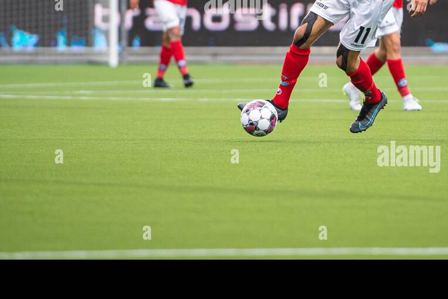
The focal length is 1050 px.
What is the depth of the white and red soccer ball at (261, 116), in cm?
782.4
